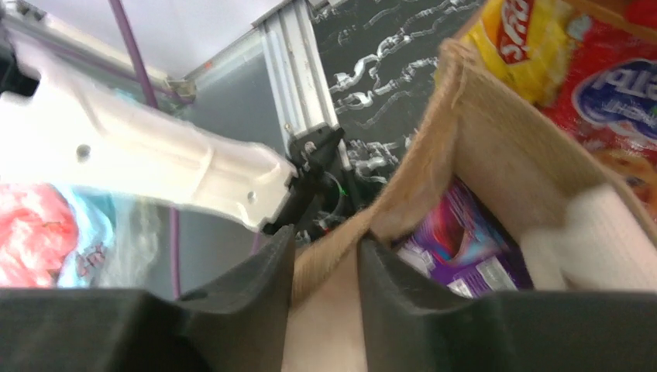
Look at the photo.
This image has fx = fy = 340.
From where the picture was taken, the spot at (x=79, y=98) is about 166 mm away.
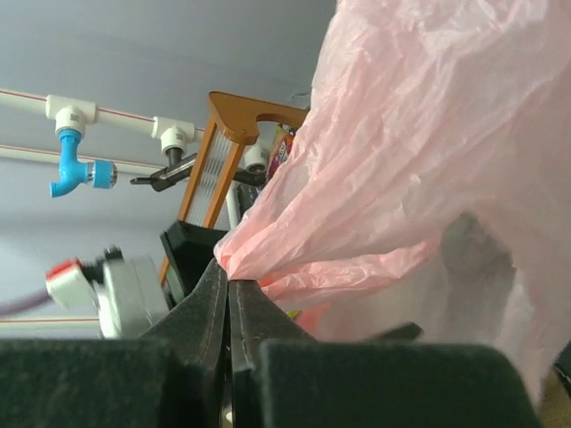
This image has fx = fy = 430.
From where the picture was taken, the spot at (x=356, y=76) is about 137 mm away.
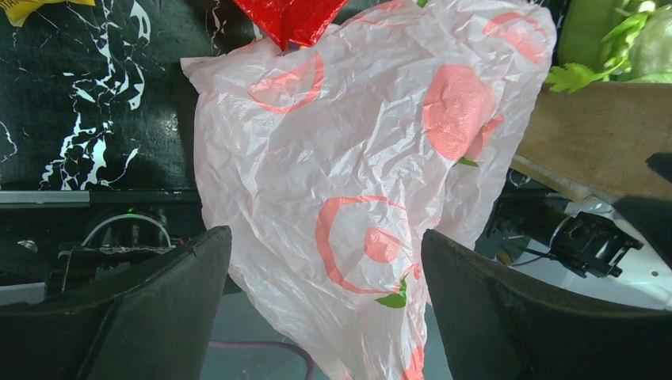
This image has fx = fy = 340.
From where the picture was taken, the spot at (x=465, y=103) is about 216 mm away.
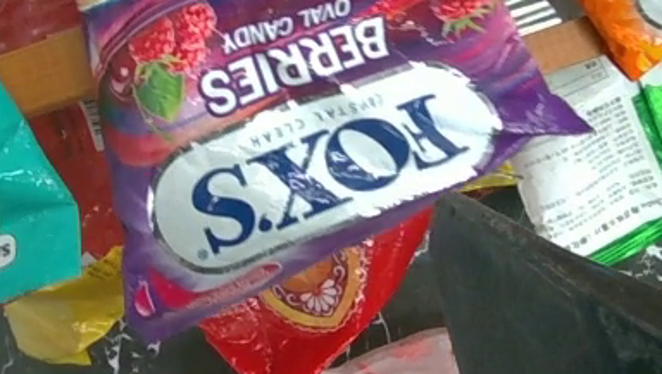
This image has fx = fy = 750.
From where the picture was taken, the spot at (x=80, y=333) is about 405 mm away.
